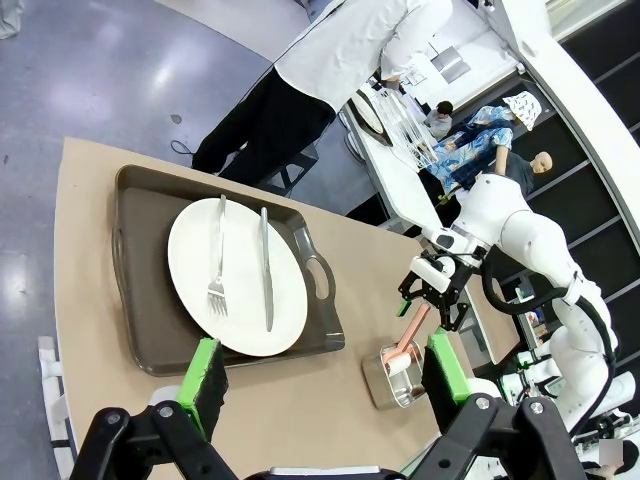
Prompt: How far is the spot at 582,135 from me, looking through this camera? (Unit: centimeters)
Response: roughly 336 centimeters

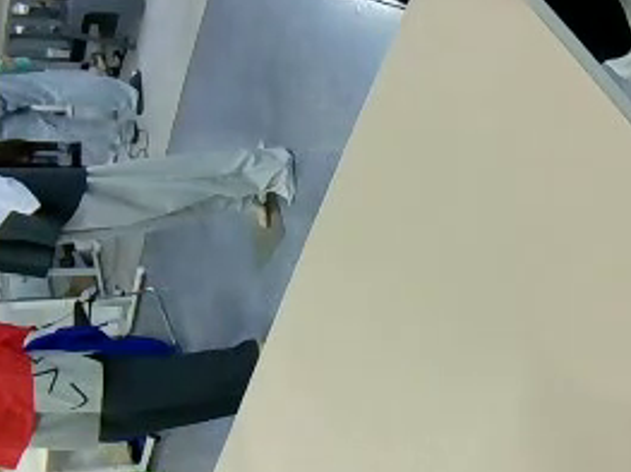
Prompt: How far is the spot at 248,286 from me, looking through this camera? (Unit: centimeters)
Response: roughly 317 centimeters

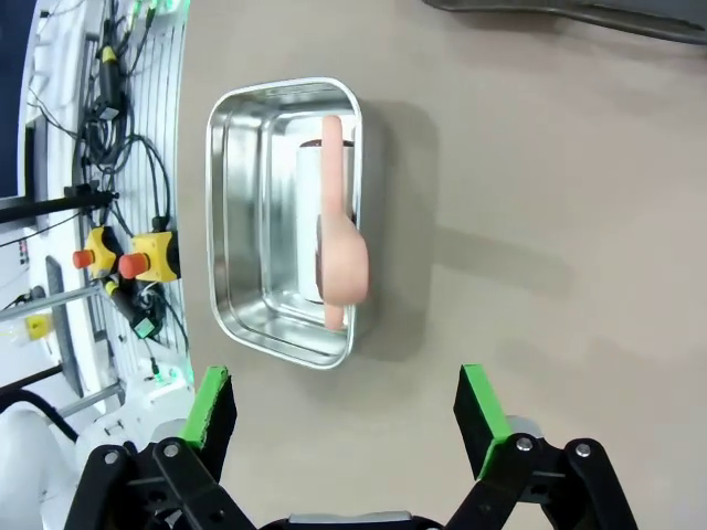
Prompt: How far is the spot at 233,200 from me, looking through this camera? (Unit: centimeters)
Response: roughly 30 centimeters

